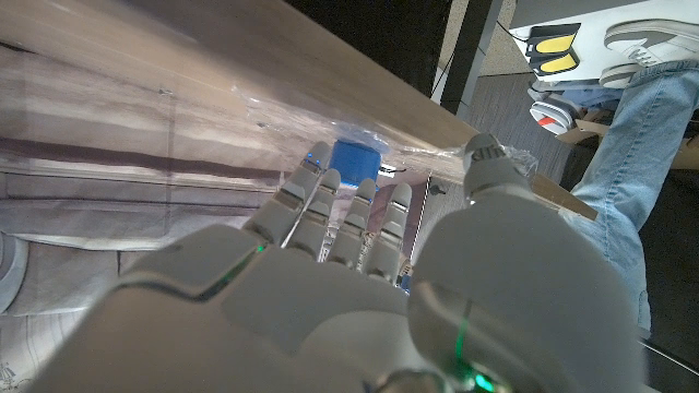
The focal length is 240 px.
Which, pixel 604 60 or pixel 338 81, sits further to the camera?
pixel 604 60

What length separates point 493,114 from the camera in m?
1.856

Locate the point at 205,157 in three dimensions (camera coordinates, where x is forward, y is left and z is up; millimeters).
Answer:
(706, 431, 128)

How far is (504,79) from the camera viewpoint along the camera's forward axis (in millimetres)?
1781

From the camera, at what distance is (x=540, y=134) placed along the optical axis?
1681 millimetres

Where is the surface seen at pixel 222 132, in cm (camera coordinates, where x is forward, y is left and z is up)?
(71.9, 39.1, 19.9)

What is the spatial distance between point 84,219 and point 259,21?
0.806 m

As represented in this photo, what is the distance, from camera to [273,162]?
81.6 centimetres

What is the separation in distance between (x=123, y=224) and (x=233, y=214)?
0.257 m

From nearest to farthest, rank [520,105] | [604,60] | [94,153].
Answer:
[94,153]
[604,60]
[520,105]

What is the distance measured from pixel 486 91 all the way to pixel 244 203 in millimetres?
1929

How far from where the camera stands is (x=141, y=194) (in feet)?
2.101

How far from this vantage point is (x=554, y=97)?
1.311 meters

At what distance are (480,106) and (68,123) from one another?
2.197 meters

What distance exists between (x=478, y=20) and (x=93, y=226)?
47.63 inches

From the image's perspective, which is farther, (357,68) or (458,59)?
(458,59)

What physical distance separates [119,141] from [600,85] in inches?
67.45

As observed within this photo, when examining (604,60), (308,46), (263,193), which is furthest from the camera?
(604,60)

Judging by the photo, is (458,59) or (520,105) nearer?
(458,59)

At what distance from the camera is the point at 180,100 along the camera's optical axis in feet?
2.125

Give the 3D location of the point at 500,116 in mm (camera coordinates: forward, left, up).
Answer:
(1821, -1101, 617)

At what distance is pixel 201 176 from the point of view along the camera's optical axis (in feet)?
2.319

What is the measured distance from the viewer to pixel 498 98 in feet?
5.957
